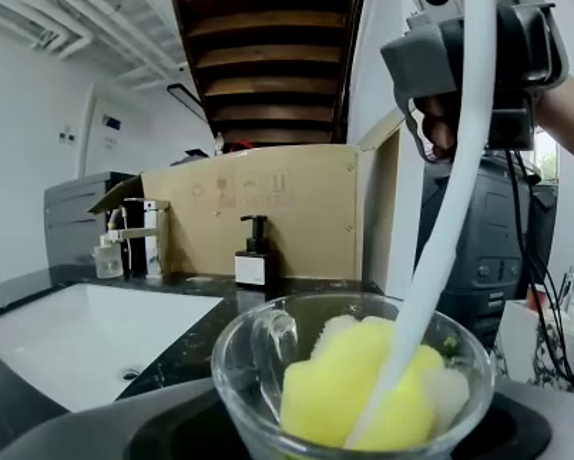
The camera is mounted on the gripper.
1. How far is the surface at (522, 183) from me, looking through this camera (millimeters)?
about 584 mm
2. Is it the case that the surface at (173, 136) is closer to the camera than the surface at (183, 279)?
no
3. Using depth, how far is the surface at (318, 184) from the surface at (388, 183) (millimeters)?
about 402 mm
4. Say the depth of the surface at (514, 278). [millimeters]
about 589 mm
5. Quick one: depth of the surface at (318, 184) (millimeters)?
about 424 mm
